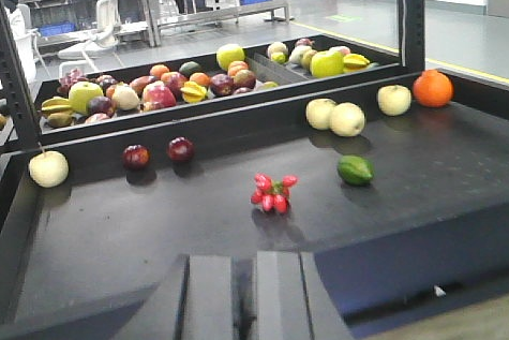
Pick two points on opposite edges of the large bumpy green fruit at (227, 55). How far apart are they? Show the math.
Real size ≈ 10.2 cm
Edge pixels: (218, 61), (241, 48)
Apparent size = √((241 − 218)² + (61 − 48)²) = 26 px
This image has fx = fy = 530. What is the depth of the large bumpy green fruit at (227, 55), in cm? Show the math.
Depth = focal length × real size / apparent size = 530 × 10.2 / 26 = 207.9 cm
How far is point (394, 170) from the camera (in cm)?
103.6
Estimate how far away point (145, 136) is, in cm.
128.5
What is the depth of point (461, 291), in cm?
85.8
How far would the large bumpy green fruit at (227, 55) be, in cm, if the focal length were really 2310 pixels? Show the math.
Depth = focal length × real size / apparent size = 2310 × 10.2 / 26 = 906.2 cm
